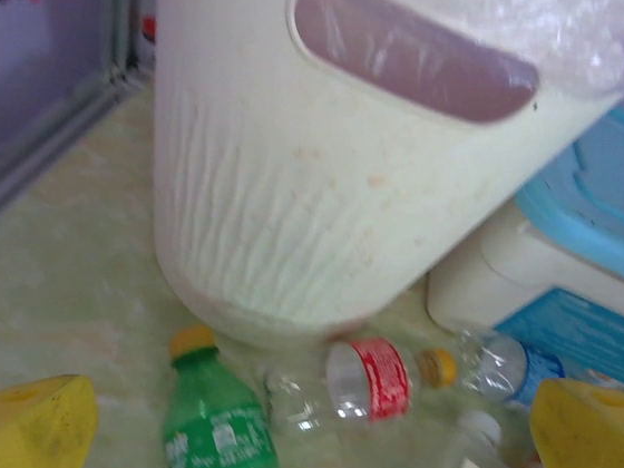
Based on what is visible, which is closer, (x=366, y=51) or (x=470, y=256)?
(x=366, y=51)

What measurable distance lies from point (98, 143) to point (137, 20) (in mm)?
190

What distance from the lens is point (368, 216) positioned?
0.208 m

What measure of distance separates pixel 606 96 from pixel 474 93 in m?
0.056

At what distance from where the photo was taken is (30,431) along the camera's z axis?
0.073 meters

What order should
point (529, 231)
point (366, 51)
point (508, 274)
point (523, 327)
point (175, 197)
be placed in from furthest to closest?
point (523, 327)
point (508, 274)
point (529, 231)
point (175, 197)
point (366, 51)

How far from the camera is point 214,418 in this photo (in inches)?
9.62

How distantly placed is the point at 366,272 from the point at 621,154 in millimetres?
272

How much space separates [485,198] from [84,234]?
0.304 metres

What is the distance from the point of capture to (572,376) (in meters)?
0.389

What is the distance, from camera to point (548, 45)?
13.3 centimetres

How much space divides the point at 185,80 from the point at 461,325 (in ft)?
1.032

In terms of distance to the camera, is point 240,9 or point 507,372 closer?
point 240,9

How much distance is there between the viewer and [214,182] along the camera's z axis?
0.225m

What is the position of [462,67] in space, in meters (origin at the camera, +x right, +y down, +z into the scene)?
(0.049, -0.054, 0.142)

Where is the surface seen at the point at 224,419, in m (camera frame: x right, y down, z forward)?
(-0.049, 0.105, 0.245)

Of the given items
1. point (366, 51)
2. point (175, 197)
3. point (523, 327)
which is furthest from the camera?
point (523, 327)

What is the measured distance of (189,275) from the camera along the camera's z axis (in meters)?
0.303

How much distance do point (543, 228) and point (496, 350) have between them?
12.9cm

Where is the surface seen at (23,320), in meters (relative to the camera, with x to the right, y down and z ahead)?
(-0.199, 0.060, 0.297)

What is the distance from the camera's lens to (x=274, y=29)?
153 millimetres

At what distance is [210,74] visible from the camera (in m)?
0.183
